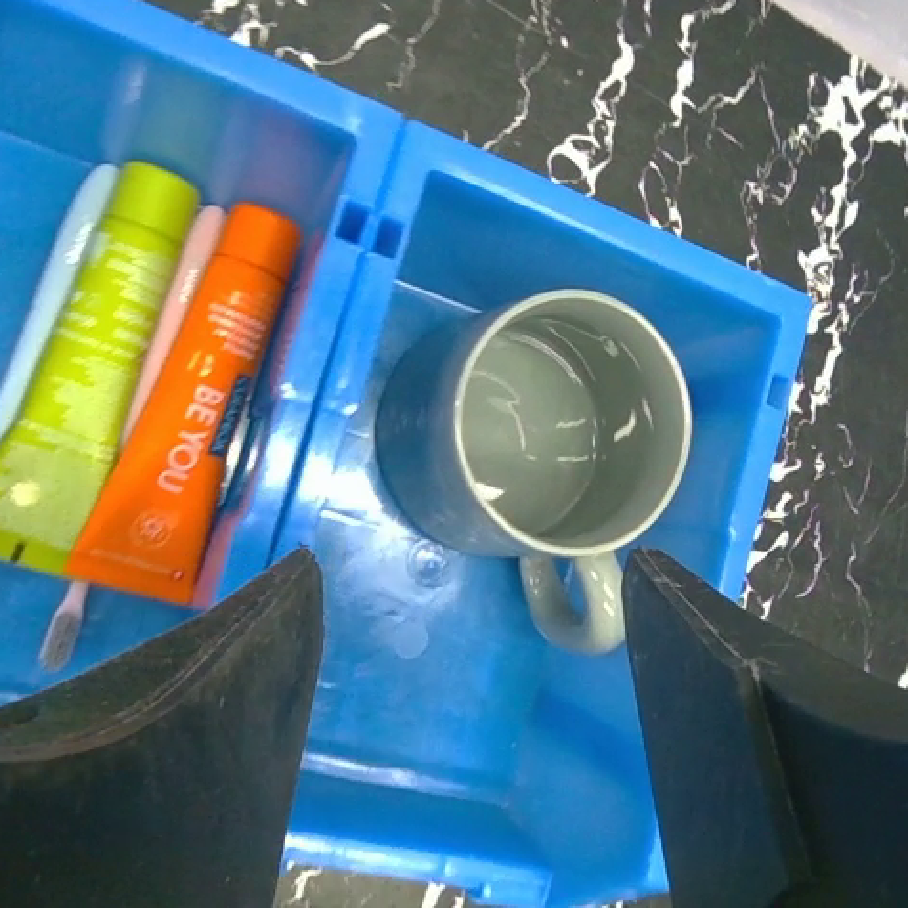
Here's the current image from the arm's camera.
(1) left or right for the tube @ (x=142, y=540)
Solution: left
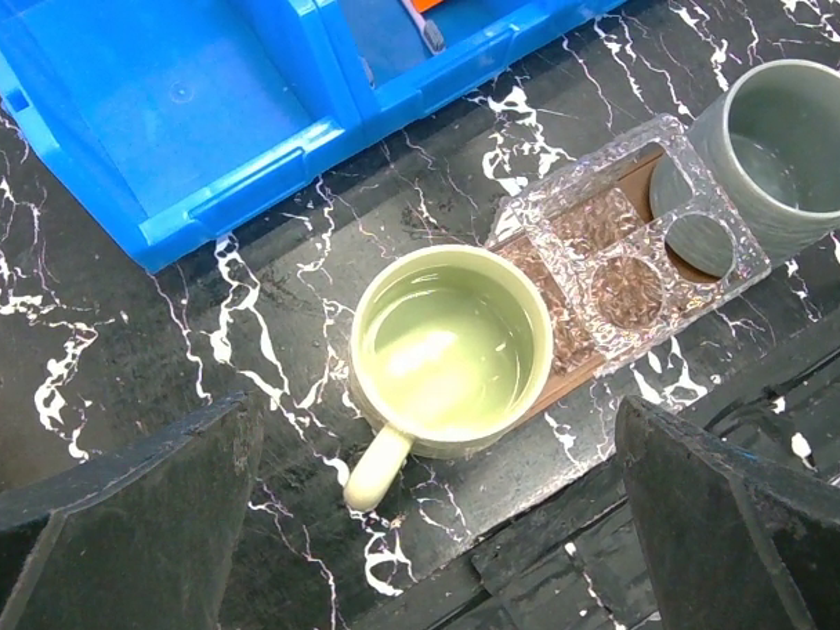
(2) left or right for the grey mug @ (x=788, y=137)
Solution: right
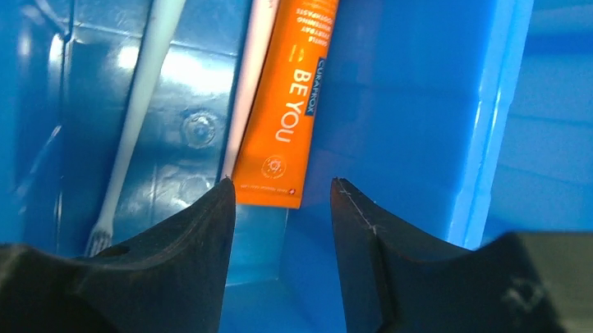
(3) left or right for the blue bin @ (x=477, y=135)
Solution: right
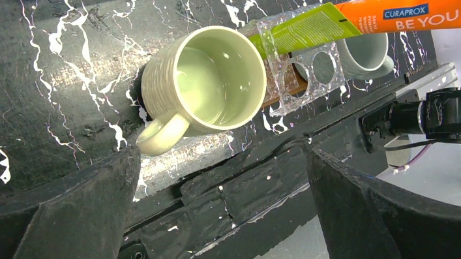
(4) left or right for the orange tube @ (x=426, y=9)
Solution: right
